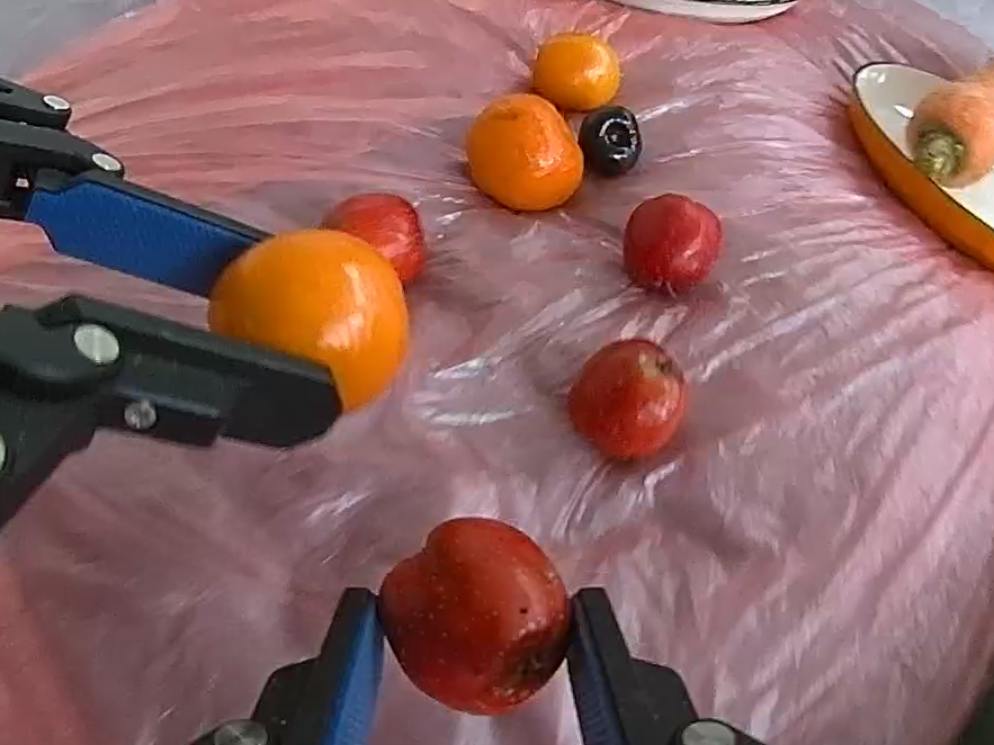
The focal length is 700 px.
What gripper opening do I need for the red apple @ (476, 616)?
Roughly 30 mm.
